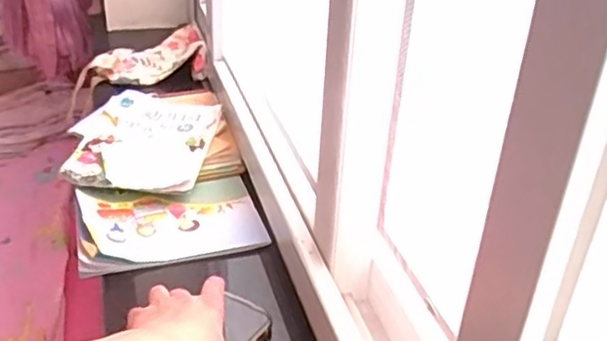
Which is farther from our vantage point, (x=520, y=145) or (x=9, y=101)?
(x=9, y=101)

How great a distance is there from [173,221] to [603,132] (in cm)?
60.6

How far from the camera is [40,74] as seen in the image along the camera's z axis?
5.056 ft

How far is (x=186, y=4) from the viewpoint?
1337 mm

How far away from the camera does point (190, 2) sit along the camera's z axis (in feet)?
4.337

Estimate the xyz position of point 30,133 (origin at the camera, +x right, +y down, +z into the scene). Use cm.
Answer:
(-63.8, -8.7, 151.4)

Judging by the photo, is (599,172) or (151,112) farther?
(151,112)

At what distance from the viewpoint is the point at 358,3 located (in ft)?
1.600

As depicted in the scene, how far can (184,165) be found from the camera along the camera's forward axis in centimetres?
81.7

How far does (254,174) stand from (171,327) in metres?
0.377

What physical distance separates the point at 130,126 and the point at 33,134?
0.723 m

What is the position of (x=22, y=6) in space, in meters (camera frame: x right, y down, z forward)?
(-0.617, -0.360, 1.420)

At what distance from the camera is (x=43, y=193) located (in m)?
1.397

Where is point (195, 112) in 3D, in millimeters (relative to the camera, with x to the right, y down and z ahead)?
(-155, -83, 929)

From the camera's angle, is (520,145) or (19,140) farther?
(19,140)

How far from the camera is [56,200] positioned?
4.537ft

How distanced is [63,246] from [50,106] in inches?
14.30

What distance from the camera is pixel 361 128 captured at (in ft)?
1.863

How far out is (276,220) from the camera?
0.763m

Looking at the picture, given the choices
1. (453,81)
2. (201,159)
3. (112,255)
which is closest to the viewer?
(453,81)

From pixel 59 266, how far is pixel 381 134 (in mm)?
971

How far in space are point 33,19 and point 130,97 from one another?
0.630 meters

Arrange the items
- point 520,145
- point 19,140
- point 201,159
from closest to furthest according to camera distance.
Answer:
point 520,145
point 201,159
point 19,140
